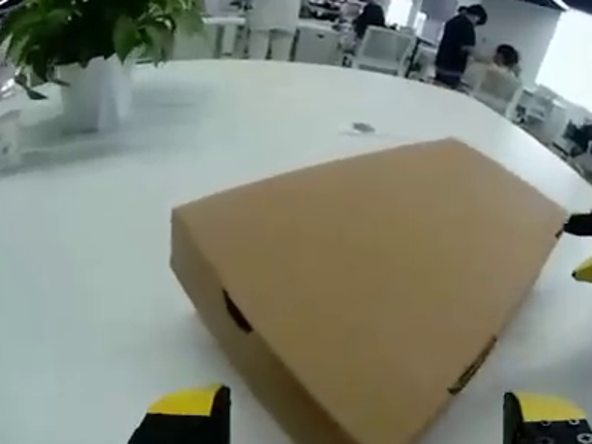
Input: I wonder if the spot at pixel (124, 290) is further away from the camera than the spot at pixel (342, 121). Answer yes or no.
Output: no
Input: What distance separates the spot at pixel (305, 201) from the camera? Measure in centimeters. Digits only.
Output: 17.7
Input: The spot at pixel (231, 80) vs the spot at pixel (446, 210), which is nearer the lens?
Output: spot at pixel (446, 210)
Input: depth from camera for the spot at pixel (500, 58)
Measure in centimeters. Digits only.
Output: 236.2
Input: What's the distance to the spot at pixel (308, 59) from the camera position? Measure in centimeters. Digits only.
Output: 286.8
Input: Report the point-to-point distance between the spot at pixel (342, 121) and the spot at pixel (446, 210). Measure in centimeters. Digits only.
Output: 39.6
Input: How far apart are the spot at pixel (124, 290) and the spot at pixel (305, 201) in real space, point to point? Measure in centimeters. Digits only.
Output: 16.2
